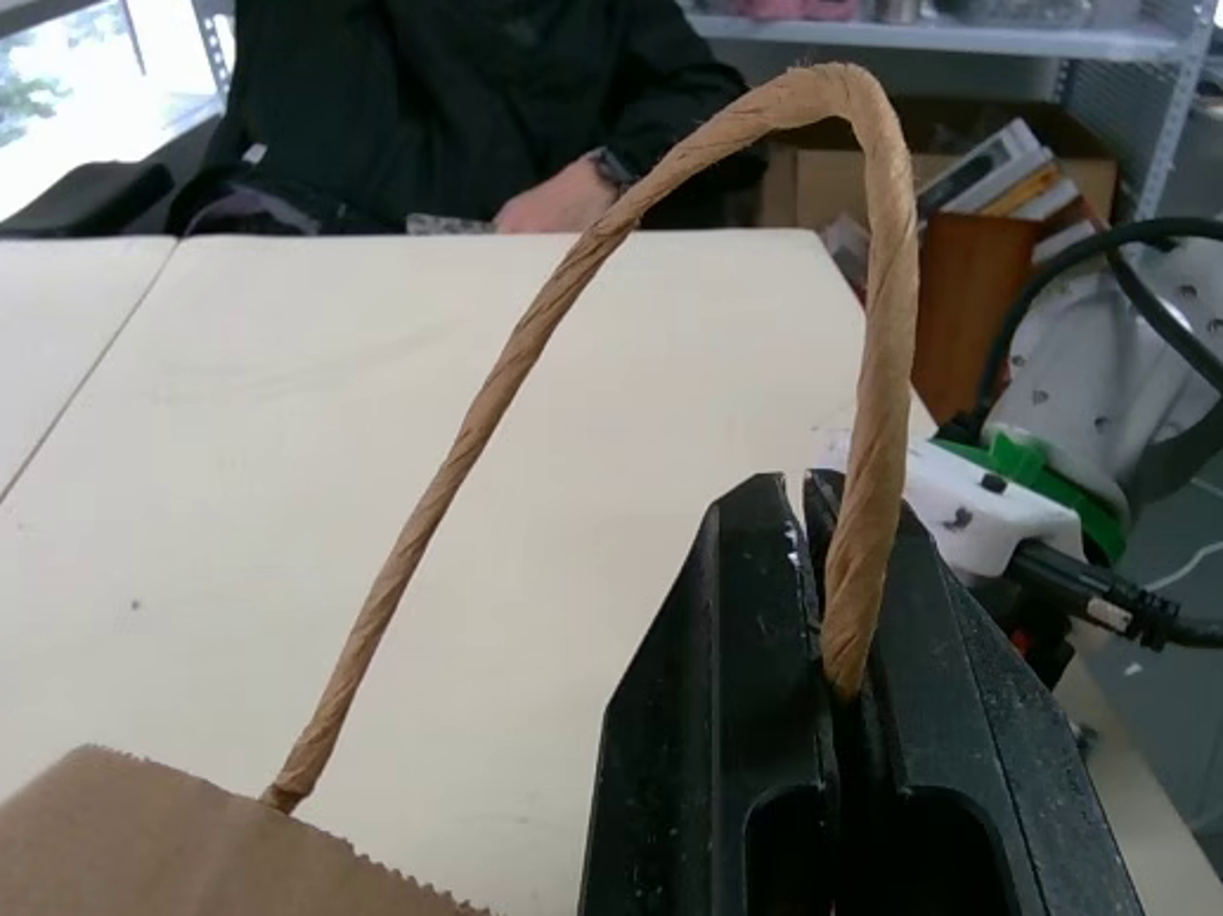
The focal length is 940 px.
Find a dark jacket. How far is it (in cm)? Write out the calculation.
Position in the image: (453, 43)
Edges: (237, 52), (708, 52)
Apparent size = 708 - 237 = 471 px
Actual size ≈ 47.1 cm
Depth = focal length * actual size / apparent size = 940 * 47.1 / 471 = 94.0 cm
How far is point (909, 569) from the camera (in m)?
0.07
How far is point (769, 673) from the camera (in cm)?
6.4
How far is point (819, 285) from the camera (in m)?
0.56
